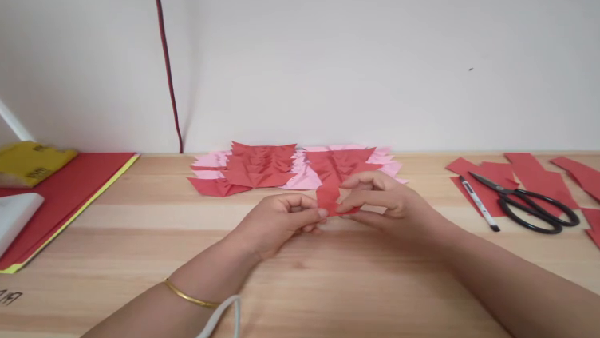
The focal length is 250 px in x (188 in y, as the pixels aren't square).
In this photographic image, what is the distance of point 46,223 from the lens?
38.2 cm

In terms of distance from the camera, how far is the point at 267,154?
46.7 cm

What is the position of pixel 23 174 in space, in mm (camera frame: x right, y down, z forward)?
(-506, 15, 462)

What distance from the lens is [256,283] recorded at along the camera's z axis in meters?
0.298

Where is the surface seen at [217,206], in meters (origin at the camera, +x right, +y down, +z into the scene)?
(-0.131, 0.079, 0.400)

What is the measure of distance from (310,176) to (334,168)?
0.145 ft

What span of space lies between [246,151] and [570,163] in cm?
58.2

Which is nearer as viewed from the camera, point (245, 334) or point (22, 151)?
point (245, 334)

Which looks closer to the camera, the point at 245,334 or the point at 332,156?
the point at 245,334

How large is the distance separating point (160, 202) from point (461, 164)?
52.5cm

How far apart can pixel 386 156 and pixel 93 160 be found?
22.87 inches

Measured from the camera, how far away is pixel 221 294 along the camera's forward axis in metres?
0.253

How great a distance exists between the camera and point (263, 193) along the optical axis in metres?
0.421

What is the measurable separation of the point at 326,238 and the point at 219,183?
21.4 cm

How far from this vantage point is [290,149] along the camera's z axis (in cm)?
48.7

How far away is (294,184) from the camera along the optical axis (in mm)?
422

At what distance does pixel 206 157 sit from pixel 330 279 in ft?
1.158

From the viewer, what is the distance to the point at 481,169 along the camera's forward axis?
1.443 ft

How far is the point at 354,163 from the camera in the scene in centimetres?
43.7

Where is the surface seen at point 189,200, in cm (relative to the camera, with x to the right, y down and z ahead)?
(-18.0, 6.8, 41.1)
